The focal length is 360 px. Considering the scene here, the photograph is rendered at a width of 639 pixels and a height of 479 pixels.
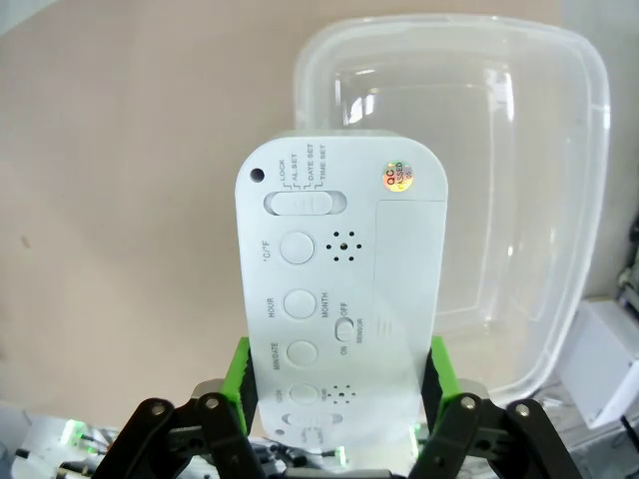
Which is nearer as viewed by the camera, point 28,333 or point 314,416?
point 314,416

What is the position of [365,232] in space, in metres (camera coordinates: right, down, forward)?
(0.013, -0.004, 0.106)

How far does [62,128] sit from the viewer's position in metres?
0.274

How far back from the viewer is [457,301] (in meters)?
0.370

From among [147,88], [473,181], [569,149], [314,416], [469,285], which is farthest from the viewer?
[469,285]

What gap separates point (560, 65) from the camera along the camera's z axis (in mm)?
214

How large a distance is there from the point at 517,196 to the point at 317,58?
0.804 ft

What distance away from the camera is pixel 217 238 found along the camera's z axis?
33.2 centimetres

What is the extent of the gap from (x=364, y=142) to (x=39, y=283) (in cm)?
45.4

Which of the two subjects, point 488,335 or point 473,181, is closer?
point 473,181

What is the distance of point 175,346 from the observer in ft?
1.307

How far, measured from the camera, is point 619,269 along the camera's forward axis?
1.411 metres

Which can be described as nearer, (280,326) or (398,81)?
(280,326)

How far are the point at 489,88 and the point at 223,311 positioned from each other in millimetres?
341

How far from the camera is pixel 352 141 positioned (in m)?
0.097

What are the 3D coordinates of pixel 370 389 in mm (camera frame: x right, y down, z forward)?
(19, 53, 126)

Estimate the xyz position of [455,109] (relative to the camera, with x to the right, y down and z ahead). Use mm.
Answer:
(116, -118, 281)

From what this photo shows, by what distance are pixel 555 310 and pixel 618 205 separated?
4.956 ft

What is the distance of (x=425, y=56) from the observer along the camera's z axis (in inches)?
10.19

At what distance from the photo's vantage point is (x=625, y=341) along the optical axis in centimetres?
119.8

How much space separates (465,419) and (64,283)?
0.440 metres

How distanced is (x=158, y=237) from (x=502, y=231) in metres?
0.342

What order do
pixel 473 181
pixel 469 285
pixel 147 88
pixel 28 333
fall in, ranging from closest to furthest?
pixel 147 88 < pixel 473 181 < pixel 469 285 < pixel 28 333
